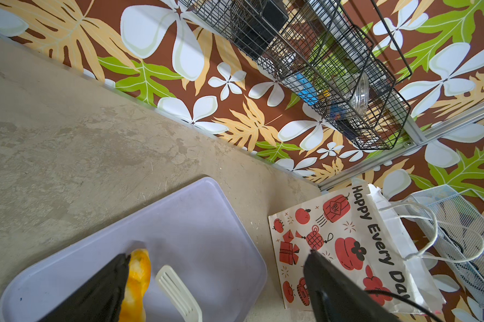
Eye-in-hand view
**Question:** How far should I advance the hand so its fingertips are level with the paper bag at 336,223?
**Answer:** Approx. 225mm

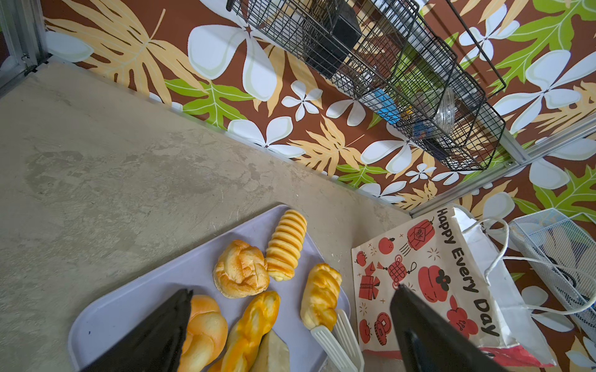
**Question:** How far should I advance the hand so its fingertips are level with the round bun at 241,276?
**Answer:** Approx. 164mm

